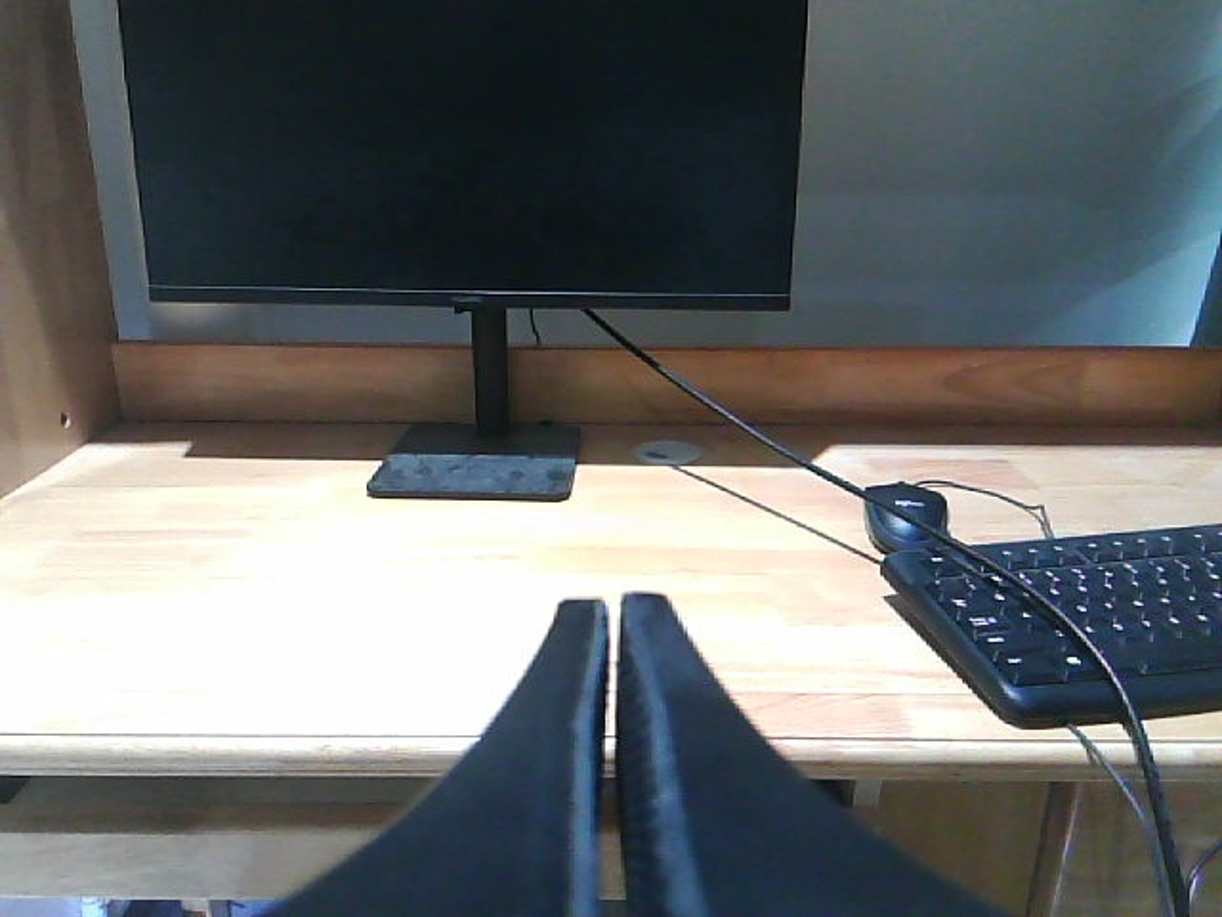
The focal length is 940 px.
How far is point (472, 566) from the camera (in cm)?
67.6
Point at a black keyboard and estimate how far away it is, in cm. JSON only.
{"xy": [1087, 612], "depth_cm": 57.5}
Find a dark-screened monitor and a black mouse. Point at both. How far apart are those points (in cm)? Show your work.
Dark-screened monitor: at (457, 146), depth ≈ 75.9 cm
Black mouse: at (913, 507), depth ≈ 71.5 cm
Difference across the image ≈ 45.3 cm
Depth difference = 75.9 − 71.5 = 4.4 cm
Distance = √(difference across the image² + depth difference²) = √(45.3² + 4.4²) = 45.5 cm
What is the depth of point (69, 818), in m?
0.536
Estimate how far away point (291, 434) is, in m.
0.985
